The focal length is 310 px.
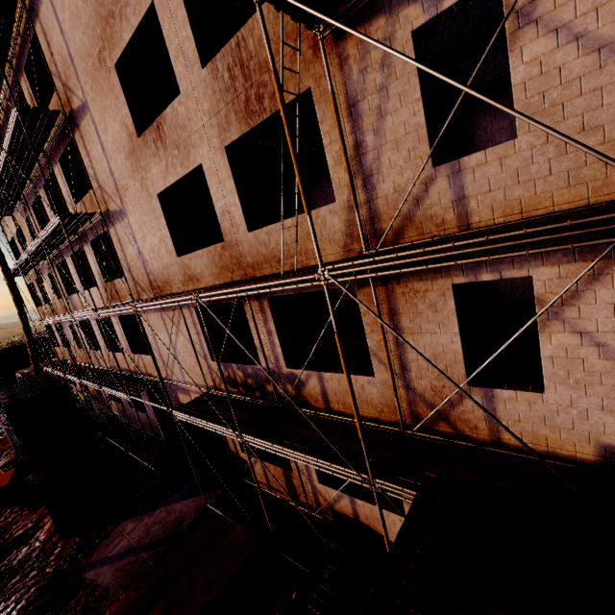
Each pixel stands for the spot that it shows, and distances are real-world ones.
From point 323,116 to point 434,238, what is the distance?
3.25 meters

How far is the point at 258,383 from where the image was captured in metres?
10.2

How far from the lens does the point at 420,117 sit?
196 inches

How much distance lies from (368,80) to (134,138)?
8668mm

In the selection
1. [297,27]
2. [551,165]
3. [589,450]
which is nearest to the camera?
[551,165]

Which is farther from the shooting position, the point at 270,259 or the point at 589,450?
the point at 270,259

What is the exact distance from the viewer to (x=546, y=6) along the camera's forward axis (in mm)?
3791

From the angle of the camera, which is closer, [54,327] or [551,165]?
[551,165]

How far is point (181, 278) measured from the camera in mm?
11180

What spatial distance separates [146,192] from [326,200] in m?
8.32

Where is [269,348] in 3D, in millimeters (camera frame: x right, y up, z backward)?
(-1141, -1227, -9242)

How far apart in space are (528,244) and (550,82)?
2.08m

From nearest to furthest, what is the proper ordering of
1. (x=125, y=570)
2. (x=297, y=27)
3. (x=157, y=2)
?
(x=297, y=27) < (x=157, y=2) < (x=125, y=570)

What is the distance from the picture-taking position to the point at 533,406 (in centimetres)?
525

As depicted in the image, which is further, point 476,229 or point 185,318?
point 185,318

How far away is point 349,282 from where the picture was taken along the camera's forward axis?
656 cm

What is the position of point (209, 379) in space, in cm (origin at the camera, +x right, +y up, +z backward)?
(-386, -284, -1218)

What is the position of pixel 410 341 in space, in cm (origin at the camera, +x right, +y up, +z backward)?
(212, -70, -630)

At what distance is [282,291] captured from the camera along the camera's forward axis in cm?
815

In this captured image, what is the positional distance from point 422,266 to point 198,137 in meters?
7.47

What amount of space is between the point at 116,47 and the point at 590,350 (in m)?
14.0

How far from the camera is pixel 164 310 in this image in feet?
42.0

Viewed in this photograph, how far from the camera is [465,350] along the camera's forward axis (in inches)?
231
